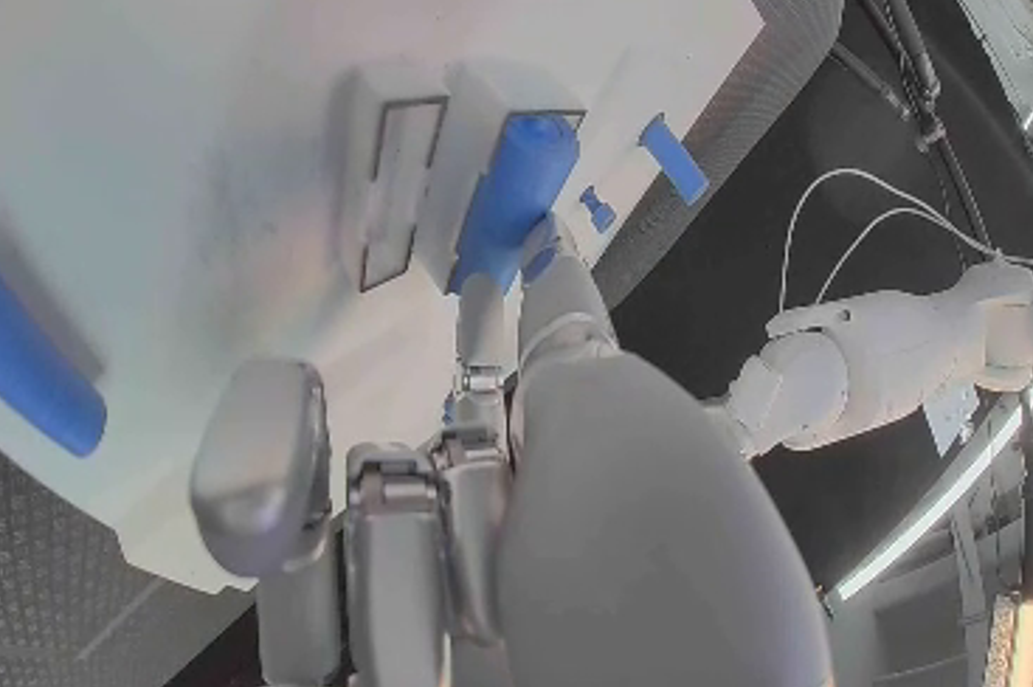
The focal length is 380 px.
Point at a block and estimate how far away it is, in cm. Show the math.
Location: (510, 198)
Edges: (476, 186), (545, 217)
Apparent size = √((545 - 476)² + (217 - 186)²) = 76 px
Physical size ≈ 2.3 cm
Depth = focal length × physical size / apparent size = 380 × 2.3 / 76 = 11.5 cm
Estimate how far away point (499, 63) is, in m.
0.09
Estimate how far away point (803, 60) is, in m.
0.32
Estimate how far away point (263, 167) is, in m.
0.07
